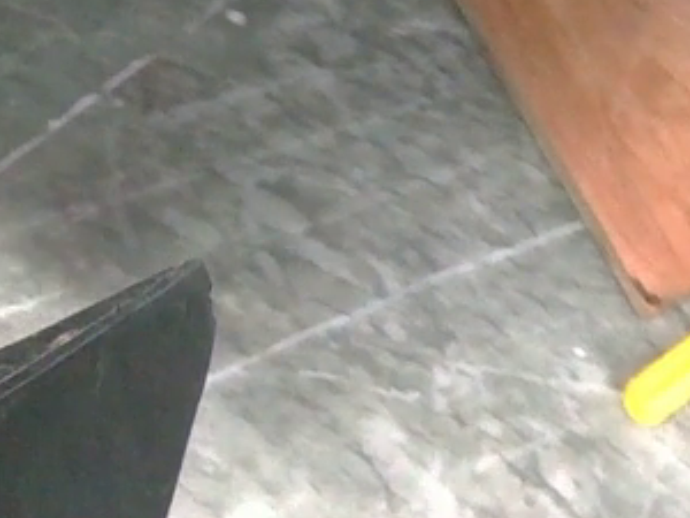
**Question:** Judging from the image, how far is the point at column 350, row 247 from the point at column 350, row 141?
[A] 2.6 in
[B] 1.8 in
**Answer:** B

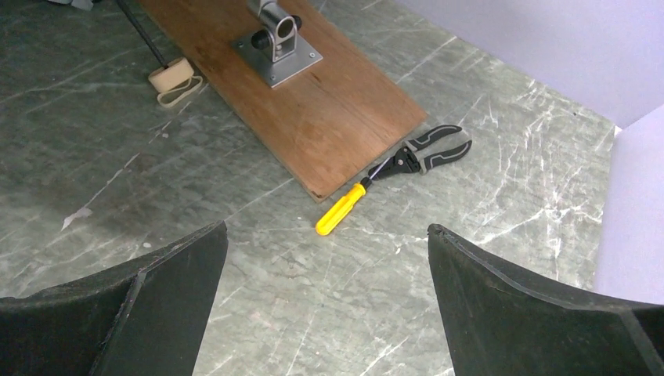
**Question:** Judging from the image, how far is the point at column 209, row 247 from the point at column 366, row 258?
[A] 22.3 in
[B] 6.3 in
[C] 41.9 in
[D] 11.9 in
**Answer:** D

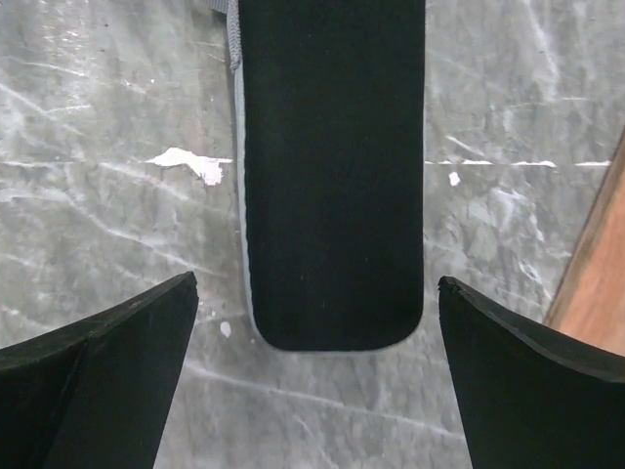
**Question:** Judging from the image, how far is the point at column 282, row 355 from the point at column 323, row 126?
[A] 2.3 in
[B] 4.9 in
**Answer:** B

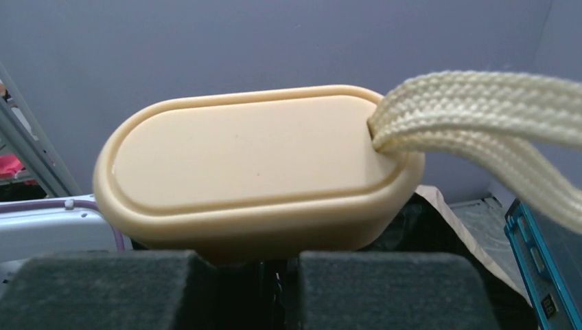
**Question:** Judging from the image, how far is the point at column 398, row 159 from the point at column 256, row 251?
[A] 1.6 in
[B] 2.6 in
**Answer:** A

